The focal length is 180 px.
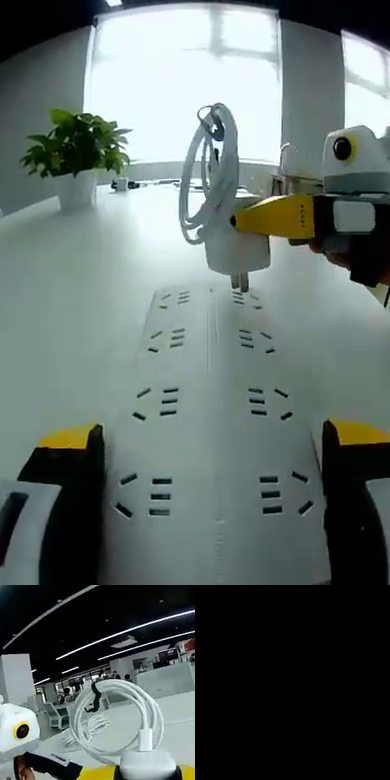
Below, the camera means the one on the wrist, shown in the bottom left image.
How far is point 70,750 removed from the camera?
50.5 centimetres

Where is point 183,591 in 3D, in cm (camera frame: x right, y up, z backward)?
(167.3, 198.3, -304.0)

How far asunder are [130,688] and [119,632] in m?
4.912

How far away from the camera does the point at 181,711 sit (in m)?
0.580

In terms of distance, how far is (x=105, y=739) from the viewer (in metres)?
0.525

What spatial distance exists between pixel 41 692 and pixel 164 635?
427.7 centimetres

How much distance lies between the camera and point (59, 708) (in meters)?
3.424

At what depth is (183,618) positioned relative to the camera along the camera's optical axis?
4.271 m

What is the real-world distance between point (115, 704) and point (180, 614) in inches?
120.37

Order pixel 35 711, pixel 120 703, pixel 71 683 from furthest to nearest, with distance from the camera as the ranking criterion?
pixel 71 683, pixel 35 711, pixel 120 703

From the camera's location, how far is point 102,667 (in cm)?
520.4

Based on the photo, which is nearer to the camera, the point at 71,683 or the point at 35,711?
the point at 35,711

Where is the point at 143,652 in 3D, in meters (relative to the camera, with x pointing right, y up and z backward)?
(1.334, 0.882, -5.017)

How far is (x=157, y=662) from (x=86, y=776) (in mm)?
5068

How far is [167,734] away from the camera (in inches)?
15.61

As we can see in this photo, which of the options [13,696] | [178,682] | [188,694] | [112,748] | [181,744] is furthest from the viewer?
[13,696]

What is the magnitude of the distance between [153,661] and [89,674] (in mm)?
1941

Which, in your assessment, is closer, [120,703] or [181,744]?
[181,744]

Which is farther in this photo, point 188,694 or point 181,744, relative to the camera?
point 188,694

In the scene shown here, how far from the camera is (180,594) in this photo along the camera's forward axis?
10.375 ft

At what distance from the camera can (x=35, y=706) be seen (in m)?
4.032

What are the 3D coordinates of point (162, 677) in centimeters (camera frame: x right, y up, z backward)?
(48.4, 3.7, -126.8)

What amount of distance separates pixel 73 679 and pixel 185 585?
157.62 inches
